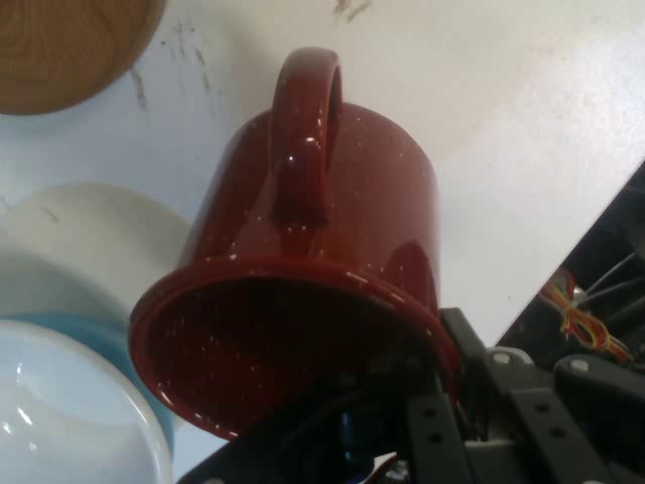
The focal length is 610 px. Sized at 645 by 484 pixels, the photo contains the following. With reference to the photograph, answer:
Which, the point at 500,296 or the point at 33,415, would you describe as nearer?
the point at 500,296

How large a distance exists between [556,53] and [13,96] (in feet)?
0.841

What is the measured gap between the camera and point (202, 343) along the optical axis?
0.200 meters

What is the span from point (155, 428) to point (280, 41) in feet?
0.620

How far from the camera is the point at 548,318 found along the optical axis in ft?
1.902

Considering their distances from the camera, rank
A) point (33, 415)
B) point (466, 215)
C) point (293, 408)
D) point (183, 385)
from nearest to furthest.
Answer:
point (293, 408)
point (183, 385)
point (466, 215)
point (33, 415)

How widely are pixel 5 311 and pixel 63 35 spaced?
0.526ft

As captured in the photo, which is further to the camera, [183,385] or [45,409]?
[45,409]

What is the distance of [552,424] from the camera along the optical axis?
0.104m

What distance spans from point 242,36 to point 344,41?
0.049 meters

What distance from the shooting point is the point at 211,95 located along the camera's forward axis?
0.992ft

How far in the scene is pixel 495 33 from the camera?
28.3 cm

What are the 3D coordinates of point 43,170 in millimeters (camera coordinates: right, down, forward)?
(-146, -37, 321)

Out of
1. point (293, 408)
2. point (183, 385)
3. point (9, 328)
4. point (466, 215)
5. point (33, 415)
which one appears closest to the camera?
point (293, 408)

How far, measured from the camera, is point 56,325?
305mm

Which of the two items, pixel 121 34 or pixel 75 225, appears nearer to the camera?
pixel 121 34

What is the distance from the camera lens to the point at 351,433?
0.133 meters

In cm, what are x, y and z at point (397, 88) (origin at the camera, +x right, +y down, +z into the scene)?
(3.6, -7.4, 29.3)

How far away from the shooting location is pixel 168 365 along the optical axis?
0.598 feet

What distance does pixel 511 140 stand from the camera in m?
0.295

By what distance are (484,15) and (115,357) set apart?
0.239 m

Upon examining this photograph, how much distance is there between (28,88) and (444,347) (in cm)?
24.4

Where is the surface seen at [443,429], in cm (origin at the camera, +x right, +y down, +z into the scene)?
(2.1, 3.3, 10.7)
